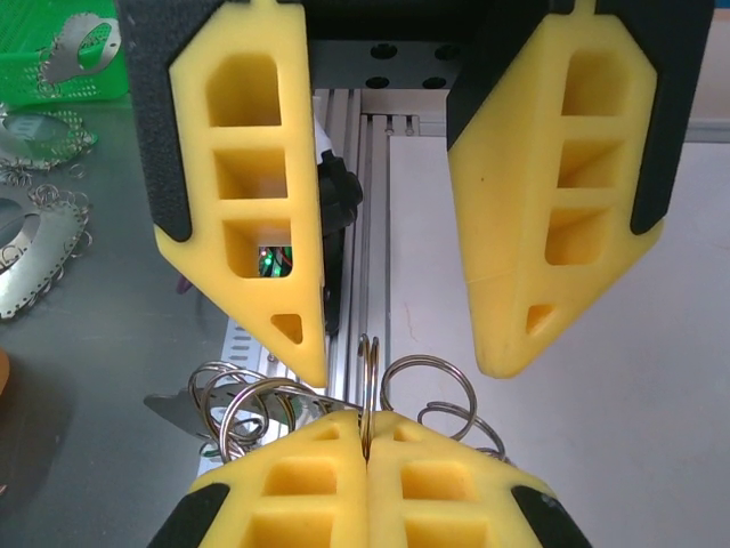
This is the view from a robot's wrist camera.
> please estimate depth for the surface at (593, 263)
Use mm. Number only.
78
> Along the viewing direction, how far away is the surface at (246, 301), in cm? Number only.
7.4
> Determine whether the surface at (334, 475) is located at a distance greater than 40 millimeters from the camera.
yes
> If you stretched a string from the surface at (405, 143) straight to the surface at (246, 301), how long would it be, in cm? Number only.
58.5
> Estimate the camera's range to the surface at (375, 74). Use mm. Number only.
116
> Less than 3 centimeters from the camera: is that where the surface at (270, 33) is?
no
